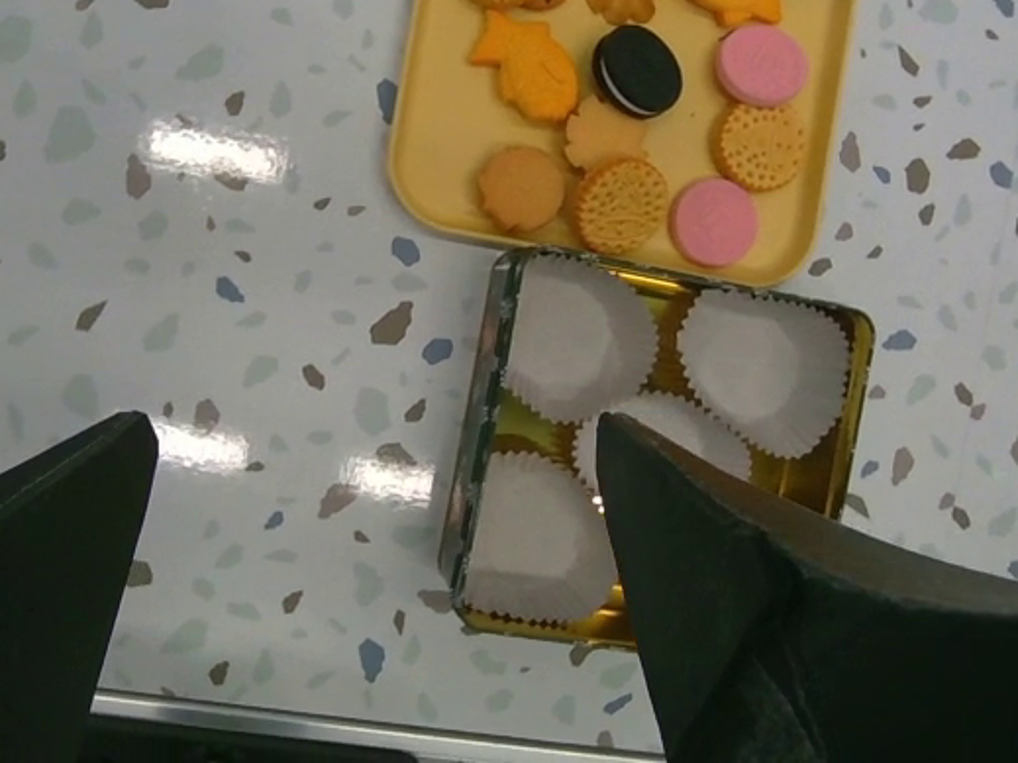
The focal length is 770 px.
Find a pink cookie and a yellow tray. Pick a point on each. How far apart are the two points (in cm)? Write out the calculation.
Pink cookie: pixel (762, 65), depth ~ 37.6 cm
Yellow tray: pixel (452, 124), depth ~ 37.2 cm
Gap in the image plane ~ 15.7 cm
Depth gap = 37.6 - 37.2 = 0.4 cm
Total distance = sqrt(gap in the image plane**2 + depth gap**2) = sqrt(15.7**2 + 0.4**2) = 15.7 cm
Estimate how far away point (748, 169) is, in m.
0.38
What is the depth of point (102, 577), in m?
0.12
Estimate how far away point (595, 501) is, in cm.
35.6
